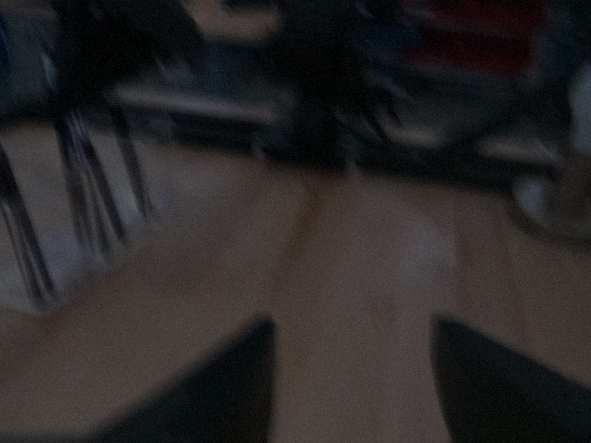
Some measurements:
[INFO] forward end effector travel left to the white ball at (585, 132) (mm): 333
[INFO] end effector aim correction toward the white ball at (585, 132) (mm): right: 219, up: 14
